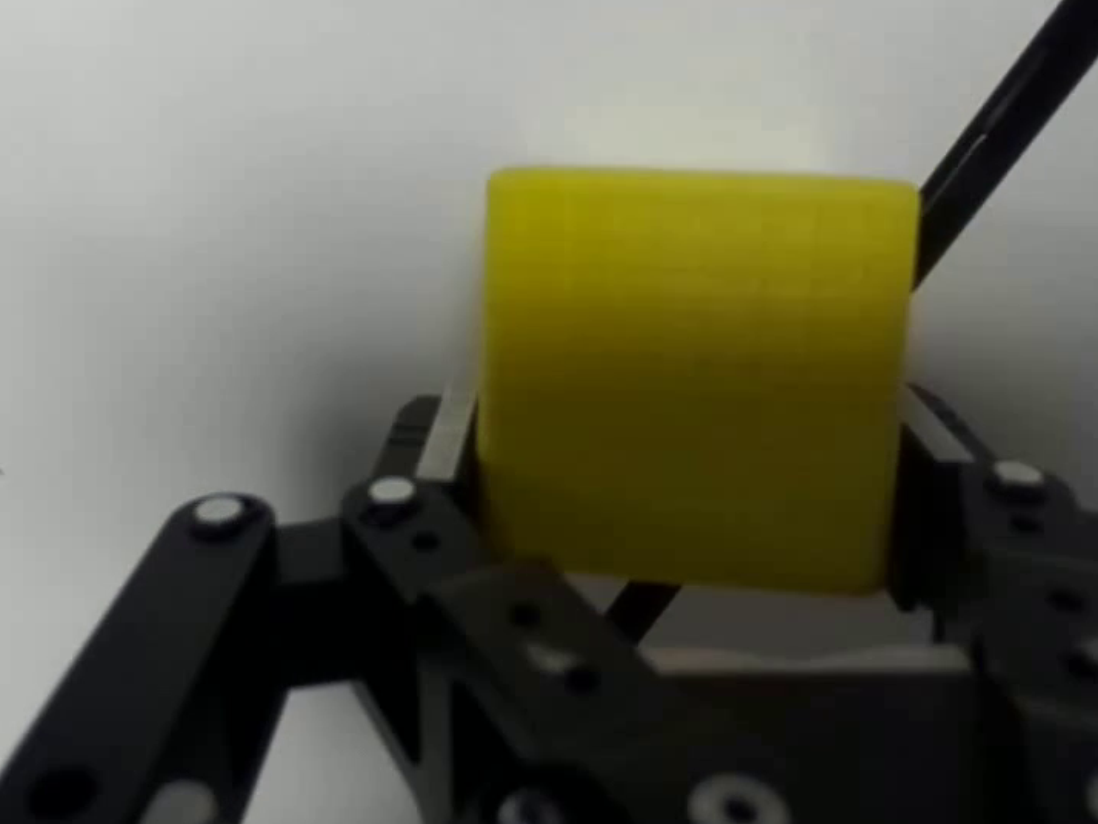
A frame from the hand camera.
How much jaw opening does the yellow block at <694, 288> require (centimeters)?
It measures about 5.2 centimeters.
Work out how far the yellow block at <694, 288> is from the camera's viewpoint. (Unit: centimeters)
13.4 centimeters.
